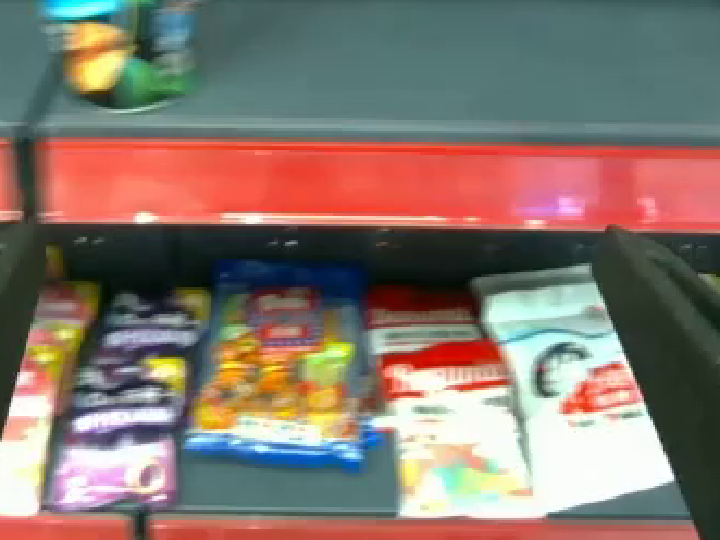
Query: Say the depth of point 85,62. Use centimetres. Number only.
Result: 32.1
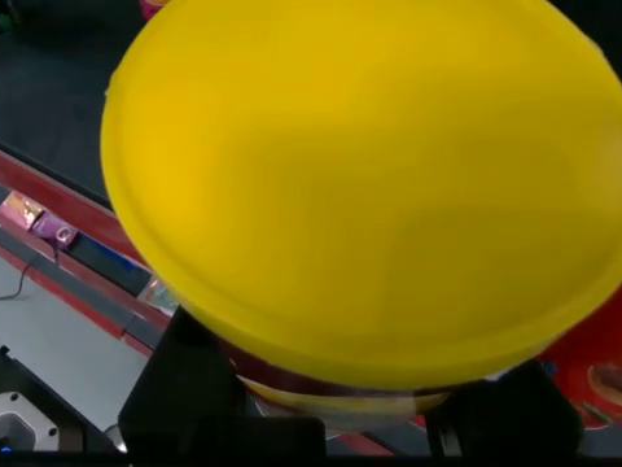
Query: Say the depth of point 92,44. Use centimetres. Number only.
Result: 54.1
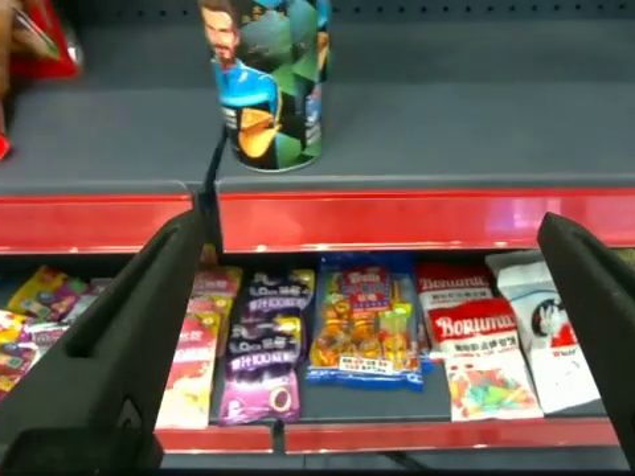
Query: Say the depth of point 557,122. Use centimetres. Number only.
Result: 32.4
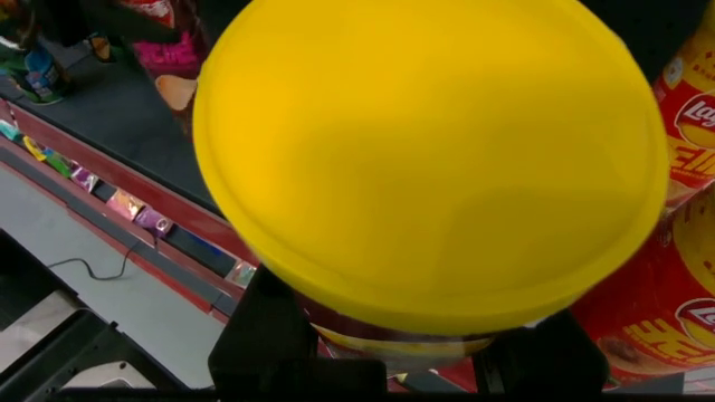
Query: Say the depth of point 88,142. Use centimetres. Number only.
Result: 50.2
